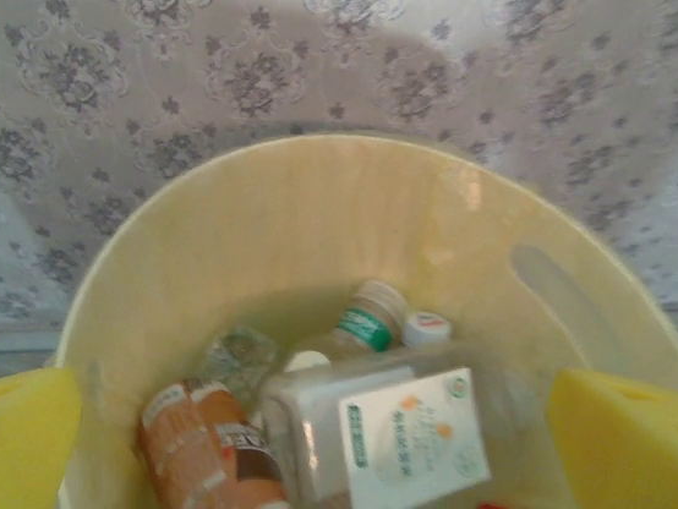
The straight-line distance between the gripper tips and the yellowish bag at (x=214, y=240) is 20 cm.
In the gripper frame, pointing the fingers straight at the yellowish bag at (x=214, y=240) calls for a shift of 6 cm to the left and 6 cm down.
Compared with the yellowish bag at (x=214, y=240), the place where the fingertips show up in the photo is lower.
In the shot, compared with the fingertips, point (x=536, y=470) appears lower.
